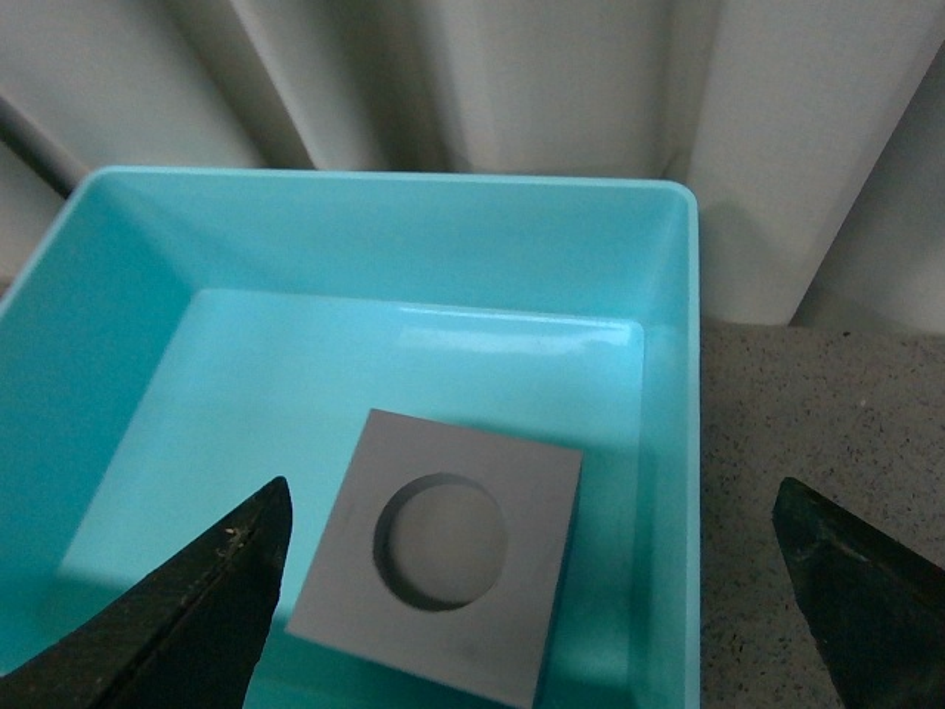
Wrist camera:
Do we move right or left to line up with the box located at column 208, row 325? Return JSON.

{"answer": "left"}

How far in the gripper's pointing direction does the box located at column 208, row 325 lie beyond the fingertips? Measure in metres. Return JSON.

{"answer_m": 0.270}

